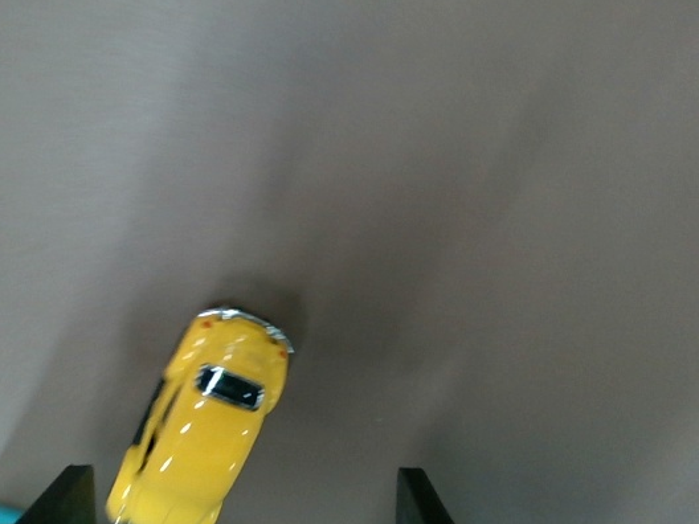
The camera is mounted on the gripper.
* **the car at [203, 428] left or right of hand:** Left.
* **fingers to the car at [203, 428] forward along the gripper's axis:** 1.0in.
